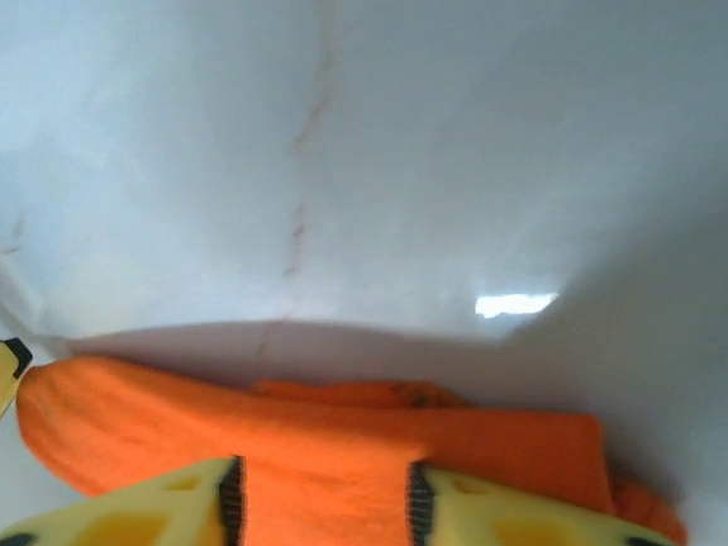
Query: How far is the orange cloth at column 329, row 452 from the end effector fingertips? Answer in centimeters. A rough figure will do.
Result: About 1cm straight-line.
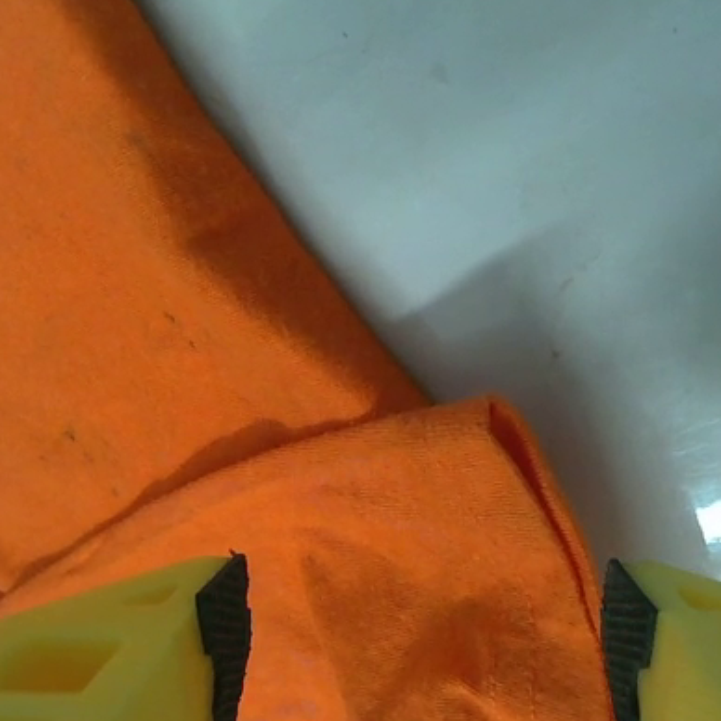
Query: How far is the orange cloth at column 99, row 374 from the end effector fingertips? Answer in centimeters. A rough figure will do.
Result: About 12cm straight-line.
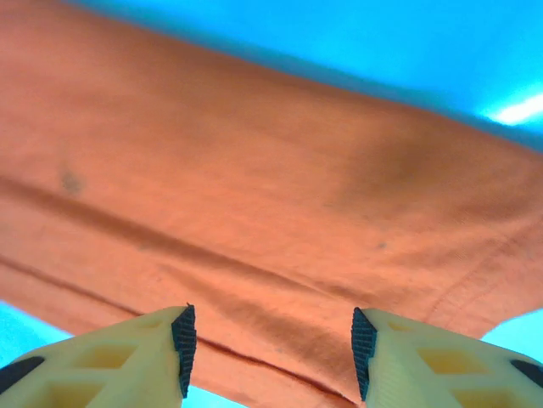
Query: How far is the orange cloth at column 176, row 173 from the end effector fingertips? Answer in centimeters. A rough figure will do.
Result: About 7cm straight-line.
